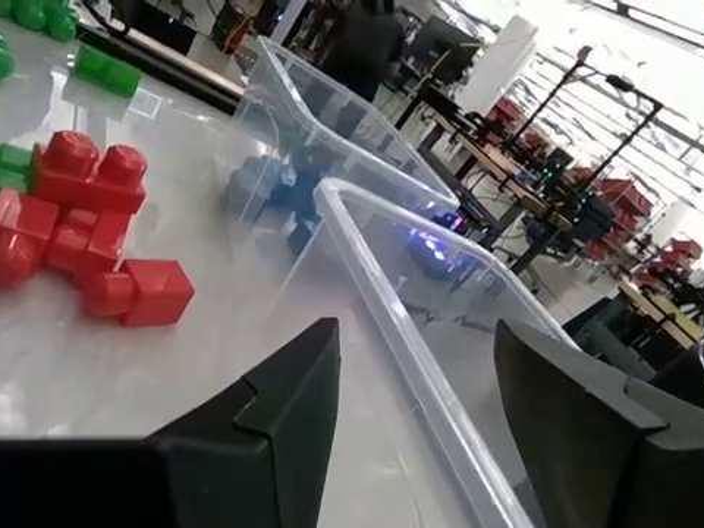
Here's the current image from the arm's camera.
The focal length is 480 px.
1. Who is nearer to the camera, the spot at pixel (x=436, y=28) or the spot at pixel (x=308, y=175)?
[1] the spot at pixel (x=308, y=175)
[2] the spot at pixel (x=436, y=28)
[1]
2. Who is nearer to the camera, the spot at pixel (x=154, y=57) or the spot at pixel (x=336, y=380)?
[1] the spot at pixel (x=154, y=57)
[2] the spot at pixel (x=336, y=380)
[2]
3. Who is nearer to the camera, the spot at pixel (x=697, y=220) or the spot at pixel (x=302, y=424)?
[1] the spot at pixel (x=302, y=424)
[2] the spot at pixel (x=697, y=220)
[1]
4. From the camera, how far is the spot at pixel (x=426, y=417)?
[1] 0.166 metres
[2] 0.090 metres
[1]
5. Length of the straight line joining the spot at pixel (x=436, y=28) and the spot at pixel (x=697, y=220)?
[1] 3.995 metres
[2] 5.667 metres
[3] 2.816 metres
[3]
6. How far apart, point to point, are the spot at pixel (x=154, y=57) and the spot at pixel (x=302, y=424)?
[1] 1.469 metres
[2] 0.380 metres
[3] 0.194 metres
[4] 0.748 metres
[4]
